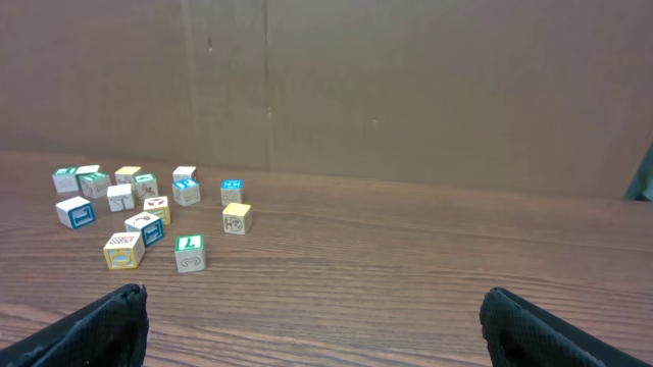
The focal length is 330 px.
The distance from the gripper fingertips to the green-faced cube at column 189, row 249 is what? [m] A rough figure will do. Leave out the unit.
0.31

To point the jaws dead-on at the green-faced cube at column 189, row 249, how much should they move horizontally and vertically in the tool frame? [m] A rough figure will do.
left 0.15, down 0.15

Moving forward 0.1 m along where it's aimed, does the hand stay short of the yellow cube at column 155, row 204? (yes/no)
Yes.

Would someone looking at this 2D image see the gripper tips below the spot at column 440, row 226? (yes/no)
Yes.

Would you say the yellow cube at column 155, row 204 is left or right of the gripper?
left

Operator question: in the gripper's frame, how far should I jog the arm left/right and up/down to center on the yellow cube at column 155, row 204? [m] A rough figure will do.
left 0.23, down 0.14

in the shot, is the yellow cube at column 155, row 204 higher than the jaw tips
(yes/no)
Yes.

